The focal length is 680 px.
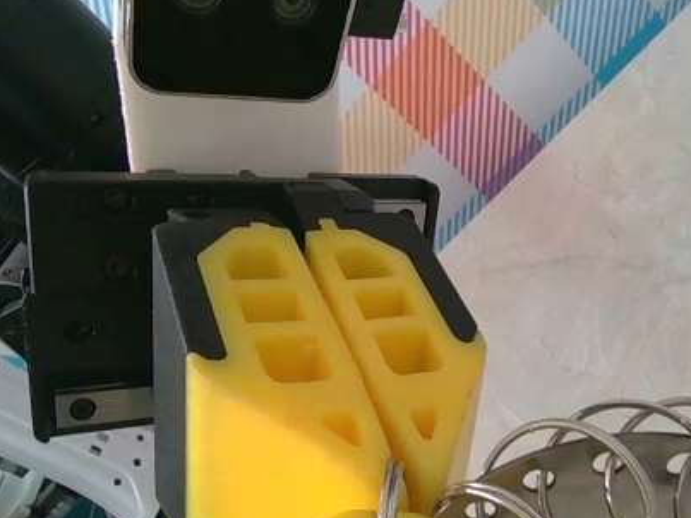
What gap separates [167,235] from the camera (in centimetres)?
12.3

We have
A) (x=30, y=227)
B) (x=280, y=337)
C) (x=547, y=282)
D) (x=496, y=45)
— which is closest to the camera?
(x=280, y=337)

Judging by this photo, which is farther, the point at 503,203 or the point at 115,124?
the point at 503,203

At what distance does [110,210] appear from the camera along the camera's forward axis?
138 mm

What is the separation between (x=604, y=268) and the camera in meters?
0.51

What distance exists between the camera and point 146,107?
13.9 centimetres

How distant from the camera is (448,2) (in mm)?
683

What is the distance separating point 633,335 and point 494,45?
0.38 m

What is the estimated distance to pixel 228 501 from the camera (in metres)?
0.10

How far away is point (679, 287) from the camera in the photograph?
0.44 meters

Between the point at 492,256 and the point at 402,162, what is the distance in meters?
0.17

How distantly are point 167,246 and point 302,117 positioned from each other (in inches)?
1.87

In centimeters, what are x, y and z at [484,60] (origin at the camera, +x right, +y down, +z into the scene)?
(14.6, -20.7, 71.1)

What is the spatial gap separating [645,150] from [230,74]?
0.50m

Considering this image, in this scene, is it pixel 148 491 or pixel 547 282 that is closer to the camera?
pixel 148 491

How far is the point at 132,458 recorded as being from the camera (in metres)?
0.47

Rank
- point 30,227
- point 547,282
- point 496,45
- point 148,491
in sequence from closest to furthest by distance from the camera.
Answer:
point 30,227, point 148,491, point 547,282, point 496,45

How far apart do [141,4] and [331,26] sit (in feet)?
0.12

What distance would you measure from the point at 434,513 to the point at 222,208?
8.2 centimetres

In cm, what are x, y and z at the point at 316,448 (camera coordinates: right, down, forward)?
(-0.4, 2.6, 9.2)

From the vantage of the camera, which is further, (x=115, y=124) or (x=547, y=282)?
(x=547, y=282)

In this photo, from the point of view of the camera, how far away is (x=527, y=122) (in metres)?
0.74

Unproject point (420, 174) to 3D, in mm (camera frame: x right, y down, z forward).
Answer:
(84, -94, 755)
